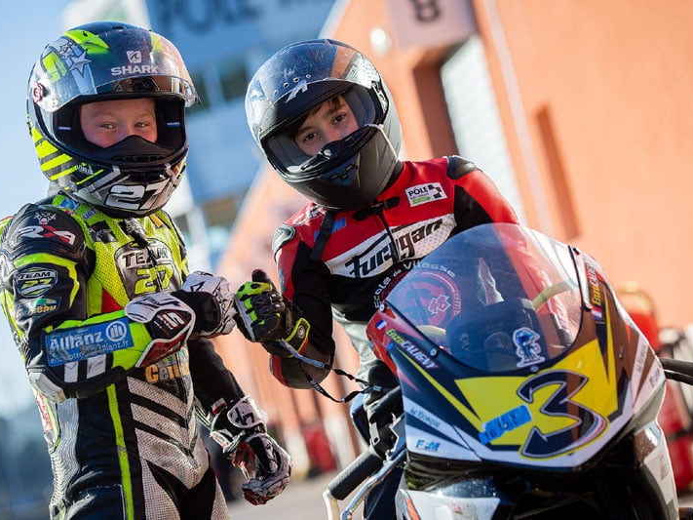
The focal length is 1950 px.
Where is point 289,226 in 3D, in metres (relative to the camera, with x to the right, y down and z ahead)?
(-0.22, -0.13, 7.65)

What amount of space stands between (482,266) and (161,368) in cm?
165

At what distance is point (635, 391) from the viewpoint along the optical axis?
15.3ft

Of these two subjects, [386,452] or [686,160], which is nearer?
[386,452]

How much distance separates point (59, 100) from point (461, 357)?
2.27 metres

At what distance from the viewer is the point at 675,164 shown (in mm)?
15830

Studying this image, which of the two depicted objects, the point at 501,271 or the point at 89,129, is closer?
the point at 501,271

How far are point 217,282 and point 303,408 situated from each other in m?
49.2

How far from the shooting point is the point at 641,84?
16439 millimetres

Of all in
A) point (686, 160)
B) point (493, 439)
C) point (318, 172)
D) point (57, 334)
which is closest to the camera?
point (493, 439)

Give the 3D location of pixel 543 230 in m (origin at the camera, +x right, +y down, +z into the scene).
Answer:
(2.20, -0.33, 21.80)

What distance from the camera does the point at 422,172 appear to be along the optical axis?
25.3 feet

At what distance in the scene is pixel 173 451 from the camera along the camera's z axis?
6.42 m

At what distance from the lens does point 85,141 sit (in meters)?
6.63

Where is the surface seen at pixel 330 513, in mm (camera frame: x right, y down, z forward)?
(-48, 780, 6012)

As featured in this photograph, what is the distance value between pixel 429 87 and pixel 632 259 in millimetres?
8959

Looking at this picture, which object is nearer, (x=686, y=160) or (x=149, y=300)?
(x=149, y=300)

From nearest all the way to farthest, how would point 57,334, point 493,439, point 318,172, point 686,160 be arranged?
point 493,439, point 57,334, point 318,172, point 686,160

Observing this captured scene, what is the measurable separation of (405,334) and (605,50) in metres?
12.6

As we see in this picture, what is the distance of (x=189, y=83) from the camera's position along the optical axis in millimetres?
7226

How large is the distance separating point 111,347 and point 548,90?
592 inches

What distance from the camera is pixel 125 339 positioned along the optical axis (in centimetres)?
580

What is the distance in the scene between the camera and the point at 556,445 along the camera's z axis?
4.41 metres
